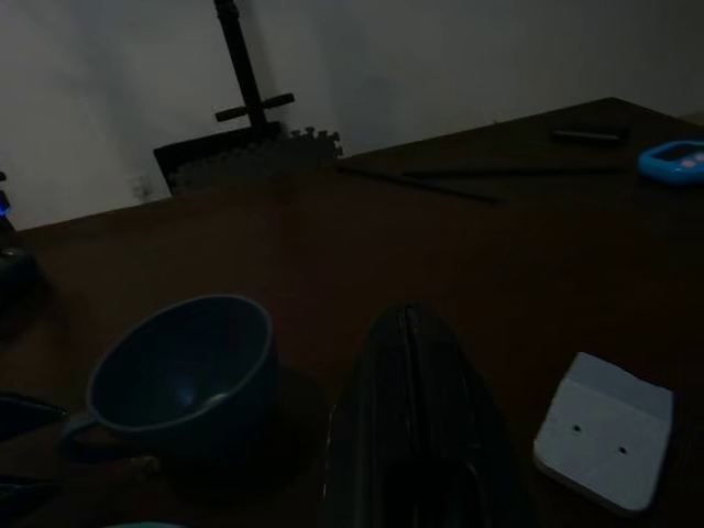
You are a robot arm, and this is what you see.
1. Is the distance from the camera to the surface at [471, 260] smaller than the distance from the camera to the surface at [197, 334]?
no
2. Am I right that the surface at [608, 341] is closer to the camera than the surface at [550, 497], or not?
no
3. Given 70 centimeters, is the surface at [257, 97] nearer the camera than that?
no
4. How far from the camera would you say the surface at [579, 455] is?
19.6 centimeters
